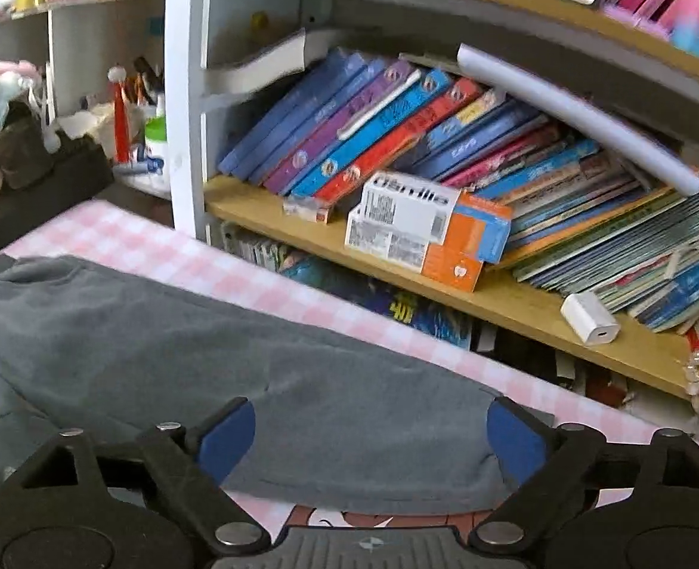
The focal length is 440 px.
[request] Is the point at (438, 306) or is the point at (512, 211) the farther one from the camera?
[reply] The point at (438, 306).
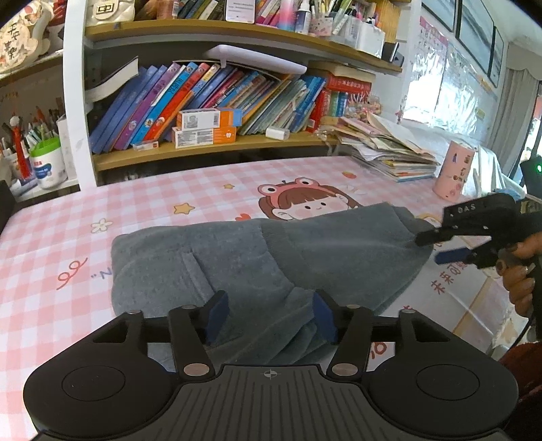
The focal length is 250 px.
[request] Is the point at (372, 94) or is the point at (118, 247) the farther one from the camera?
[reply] The point at (372, 94).
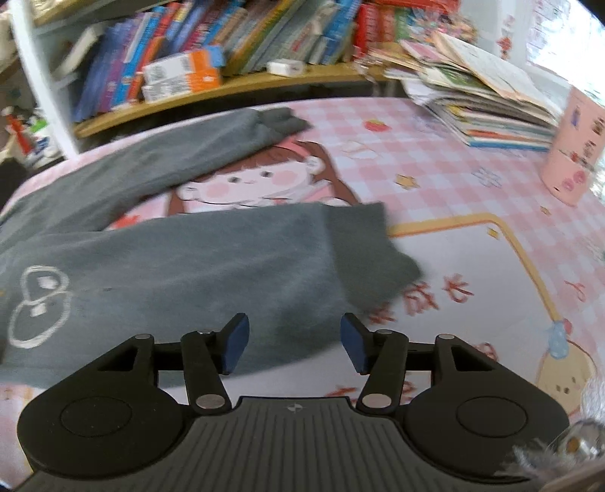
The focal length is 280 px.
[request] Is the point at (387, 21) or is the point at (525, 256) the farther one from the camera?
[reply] The point at (387, 21).
